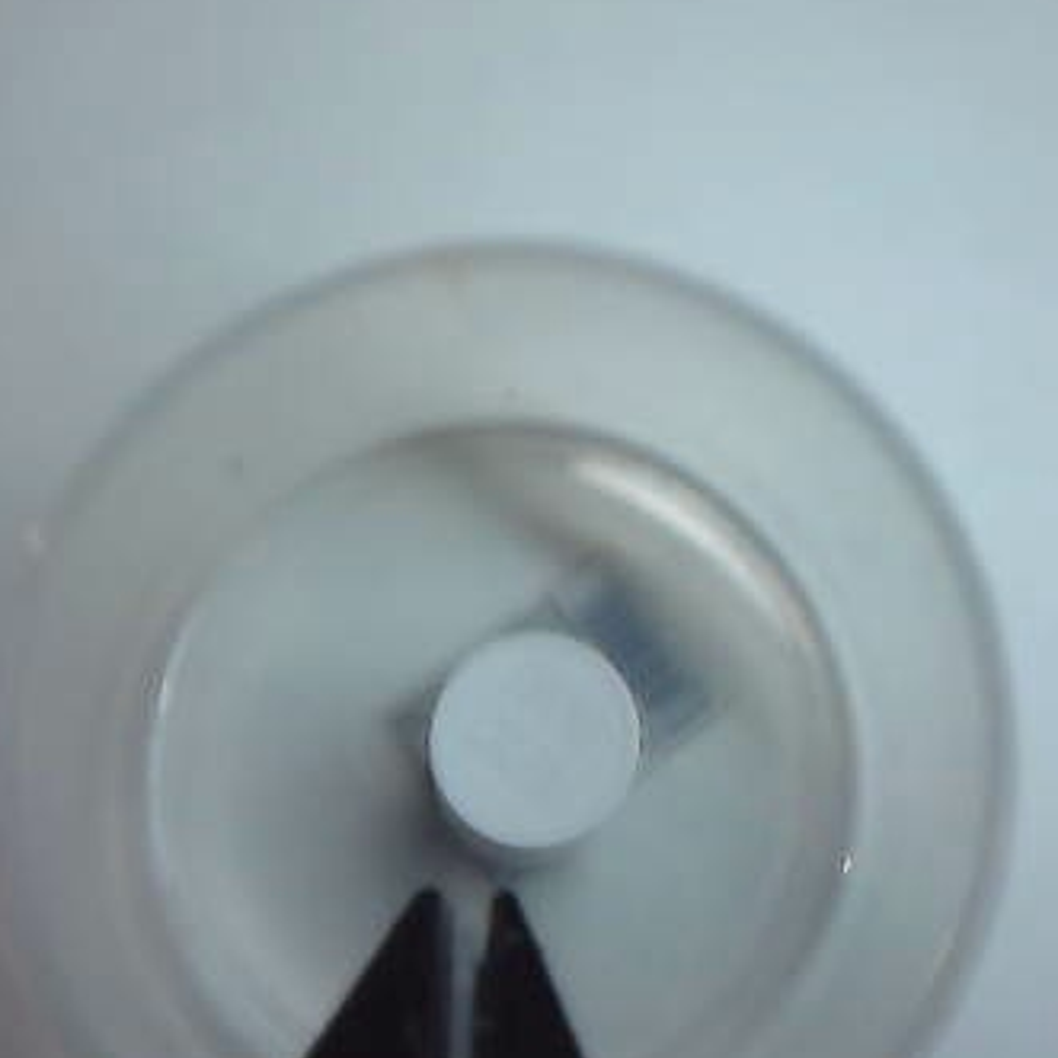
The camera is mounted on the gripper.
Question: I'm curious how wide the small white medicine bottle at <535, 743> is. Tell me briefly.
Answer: 0.034 meters, roughly.

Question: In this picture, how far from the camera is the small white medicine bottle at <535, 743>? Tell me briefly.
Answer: Around 0.220 meters.

